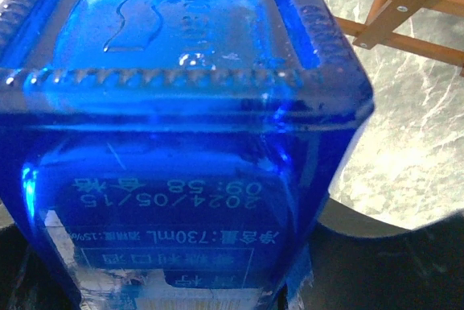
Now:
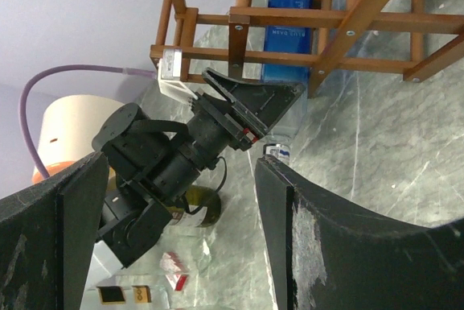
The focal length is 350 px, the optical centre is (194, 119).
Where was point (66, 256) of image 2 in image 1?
on the gripper
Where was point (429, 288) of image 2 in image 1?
on the gripper
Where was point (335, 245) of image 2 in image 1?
on the gripper
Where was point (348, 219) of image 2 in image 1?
on the gripper
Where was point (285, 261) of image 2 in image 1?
on the gripper
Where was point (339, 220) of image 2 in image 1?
on the gripper
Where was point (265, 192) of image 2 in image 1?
on the gripper
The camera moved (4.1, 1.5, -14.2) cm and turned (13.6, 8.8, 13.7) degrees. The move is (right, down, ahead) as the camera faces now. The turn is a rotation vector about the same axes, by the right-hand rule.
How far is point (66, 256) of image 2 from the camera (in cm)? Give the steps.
In image 1: it moves with the camera, so can't triangulate
Depth by eye ≈ 10.5 cm
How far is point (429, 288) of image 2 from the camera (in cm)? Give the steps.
In image 1: it moves with the camera, so can't triangulate
Depth by eye ≈ 4.4 cm
